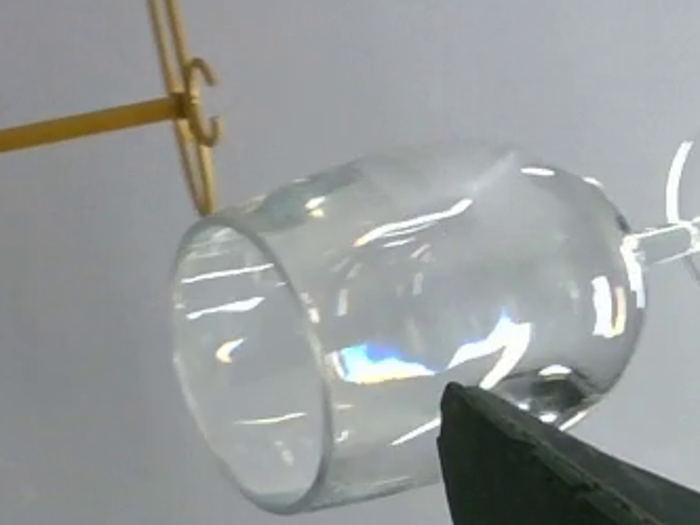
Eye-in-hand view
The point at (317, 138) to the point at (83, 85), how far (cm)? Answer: roughly 18.0 centimetres
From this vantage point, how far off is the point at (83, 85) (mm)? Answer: roughly 652 millimetres
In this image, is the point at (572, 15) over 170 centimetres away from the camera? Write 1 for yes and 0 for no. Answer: 0
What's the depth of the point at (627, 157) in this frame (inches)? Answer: roughly 29.9 inches
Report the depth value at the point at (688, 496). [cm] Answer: roughly 10.1 centimetres
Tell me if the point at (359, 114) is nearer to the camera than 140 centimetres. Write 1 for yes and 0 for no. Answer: 1
